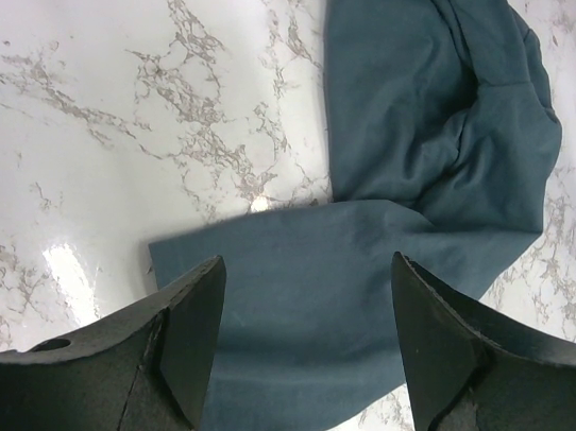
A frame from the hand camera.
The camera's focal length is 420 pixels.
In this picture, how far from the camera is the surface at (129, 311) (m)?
About 0.098 meters.

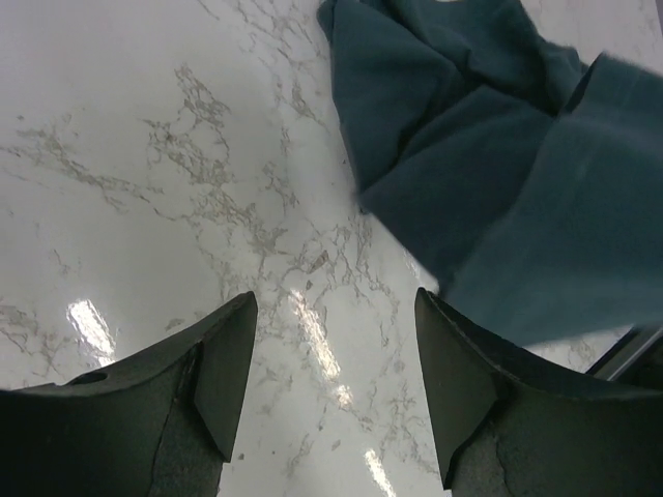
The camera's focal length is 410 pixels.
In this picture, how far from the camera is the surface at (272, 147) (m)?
About 0.335 meters.

